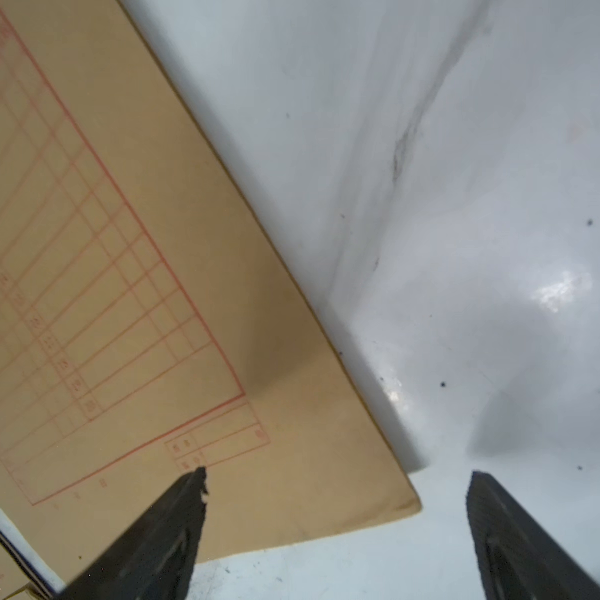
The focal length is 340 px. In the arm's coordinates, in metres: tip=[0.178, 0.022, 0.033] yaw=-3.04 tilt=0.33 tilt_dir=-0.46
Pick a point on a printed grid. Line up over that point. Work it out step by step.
Printed grid: pixel (105, 260)
Where the gripper would land: (357, 440)
Gap right in the picture ≈ -0.096 m
Gap up in the picture ≈ 0.053 m
Picture right, in the arm's axes = (cos(yaw), sin(yaw)) = (cos(-3.04), sin(-3.04)) = (-0.995, -0.101)
Picture up, in the arm's axes = (-sin(yaw), cos(yaw)) = (0.101, -0.995)
Move = gap right · picture right + gap up · picture up = -0.096 · (-0.995, -0.101) + 0.053 · (0.101, -0.995) = (0.101, -0.043) m
New position = tip + move = (0.178, 0.022) + (0.101, -0.043) = (0.279, -0.021) m
Distance to move = √(0.101² + (-0.043)²) = 0.110 m
Already lined up (within 0.02 m)? 0.110 ≥ 0.02, so no
